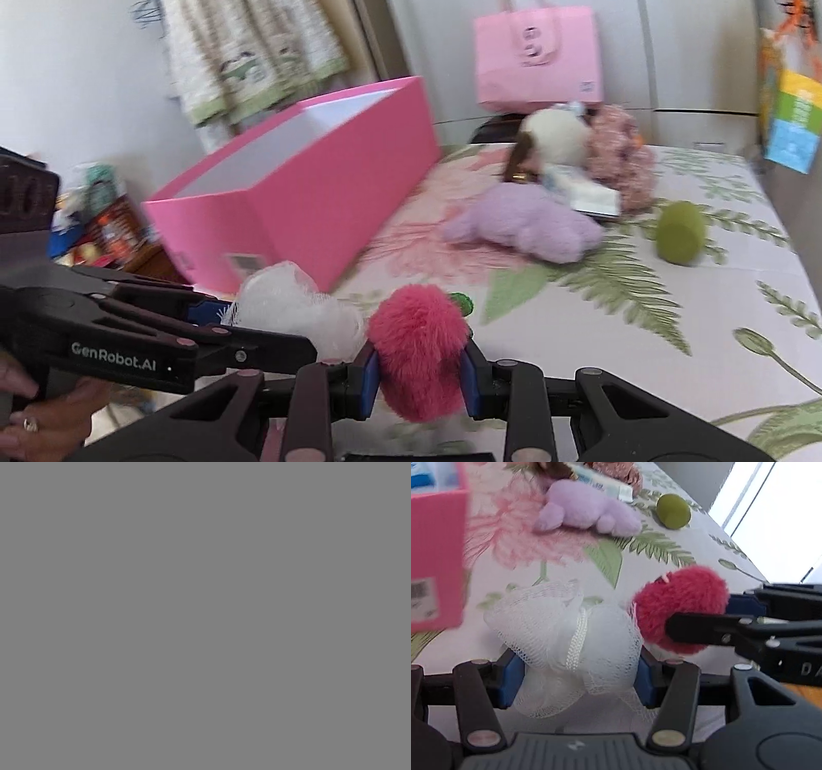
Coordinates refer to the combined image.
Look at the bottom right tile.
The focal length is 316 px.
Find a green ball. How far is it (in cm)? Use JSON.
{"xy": [673, 511], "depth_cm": 35.8}
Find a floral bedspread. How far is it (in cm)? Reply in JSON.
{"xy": [655, 550], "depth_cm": 33.6}
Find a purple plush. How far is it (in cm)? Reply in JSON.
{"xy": [588, 510], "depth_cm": 29.9}
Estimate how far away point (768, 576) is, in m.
1.159
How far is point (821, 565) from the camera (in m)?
1.232
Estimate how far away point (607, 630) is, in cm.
14.0
